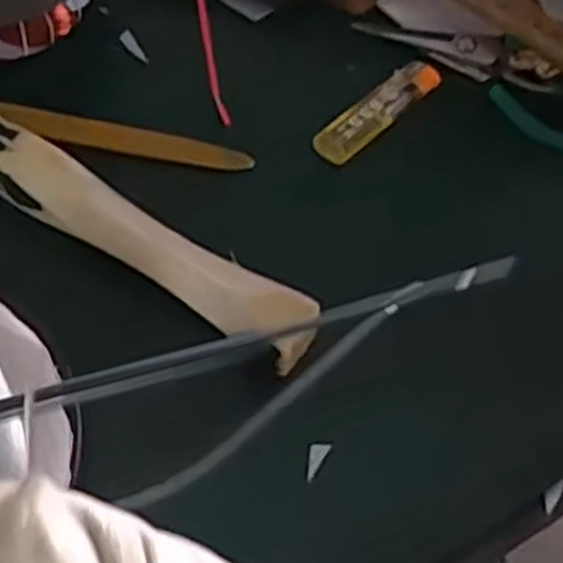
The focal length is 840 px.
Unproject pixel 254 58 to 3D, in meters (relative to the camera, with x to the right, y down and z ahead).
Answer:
(-0.019, -0.143, 0.551)

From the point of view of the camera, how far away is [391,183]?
691 mm

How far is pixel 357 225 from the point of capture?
0.714m

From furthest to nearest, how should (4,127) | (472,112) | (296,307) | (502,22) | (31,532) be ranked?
(472,112) → (502,22) → (4,127) → (296,307) → (31,532)

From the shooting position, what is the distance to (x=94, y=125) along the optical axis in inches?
18.16

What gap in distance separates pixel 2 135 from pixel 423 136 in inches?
13.53

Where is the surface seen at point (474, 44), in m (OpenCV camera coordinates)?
(0.114, -0.141, 0.528)

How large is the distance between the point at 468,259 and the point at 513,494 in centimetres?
31.0

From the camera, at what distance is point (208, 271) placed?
0.398 metres

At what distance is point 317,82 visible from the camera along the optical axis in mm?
538

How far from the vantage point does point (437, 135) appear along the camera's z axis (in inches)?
25.94

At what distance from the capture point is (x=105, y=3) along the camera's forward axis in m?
0.548

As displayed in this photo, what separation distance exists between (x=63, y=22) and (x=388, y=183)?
28.3cm

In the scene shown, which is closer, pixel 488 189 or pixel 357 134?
pixel 357 134

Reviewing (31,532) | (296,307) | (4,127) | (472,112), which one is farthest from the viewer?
(472,112)

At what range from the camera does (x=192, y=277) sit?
0.398 metres

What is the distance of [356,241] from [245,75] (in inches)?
8.24

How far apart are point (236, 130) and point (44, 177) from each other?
169mm

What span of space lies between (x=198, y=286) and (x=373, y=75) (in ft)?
0.643

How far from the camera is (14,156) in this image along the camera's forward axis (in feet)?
1.413

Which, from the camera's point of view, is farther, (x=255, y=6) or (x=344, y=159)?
(x=255, y=6)

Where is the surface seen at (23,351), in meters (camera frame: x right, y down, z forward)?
(-0.121, 0.033, 0.382)

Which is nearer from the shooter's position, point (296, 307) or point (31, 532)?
point (31, 532)
